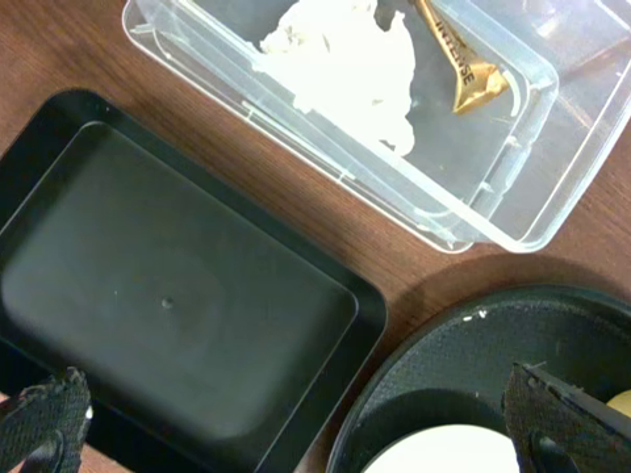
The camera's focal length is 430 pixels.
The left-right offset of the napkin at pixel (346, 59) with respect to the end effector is 33 mm to the right.
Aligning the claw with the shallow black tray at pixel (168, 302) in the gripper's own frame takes 97 mm to the left and 108 mm down.
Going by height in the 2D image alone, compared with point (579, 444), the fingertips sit higher.
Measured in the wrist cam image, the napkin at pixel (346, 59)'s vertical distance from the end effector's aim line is 52 mm up.
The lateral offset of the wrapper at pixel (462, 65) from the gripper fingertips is 124 mm to the right.
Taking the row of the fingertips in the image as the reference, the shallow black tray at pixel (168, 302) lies above it.
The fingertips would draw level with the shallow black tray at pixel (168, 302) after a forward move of 189 mm.
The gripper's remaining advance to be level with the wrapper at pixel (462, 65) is 283 mm.
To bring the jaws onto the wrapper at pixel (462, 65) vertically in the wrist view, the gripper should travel 48 mm up.
